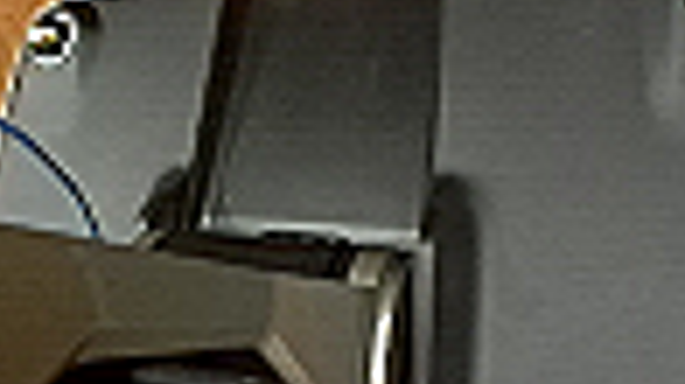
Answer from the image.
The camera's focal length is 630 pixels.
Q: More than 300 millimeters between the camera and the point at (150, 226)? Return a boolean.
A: true
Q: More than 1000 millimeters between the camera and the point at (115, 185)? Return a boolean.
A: false
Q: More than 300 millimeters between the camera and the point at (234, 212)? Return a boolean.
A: true
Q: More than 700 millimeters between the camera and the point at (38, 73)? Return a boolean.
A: false
